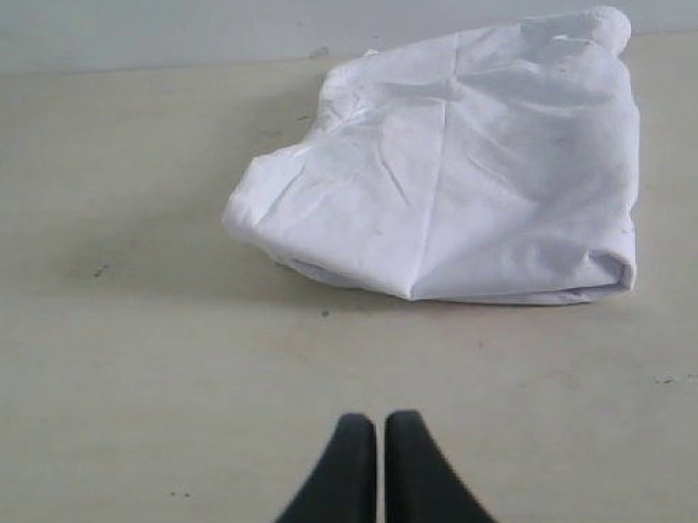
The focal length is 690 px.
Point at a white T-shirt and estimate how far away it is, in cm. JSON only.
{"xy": [462, 165], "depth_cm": 42.1}
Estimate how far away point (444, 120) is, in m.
0.462
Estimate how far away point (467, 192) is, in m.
0.400
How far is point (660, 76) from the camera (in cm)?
54.1
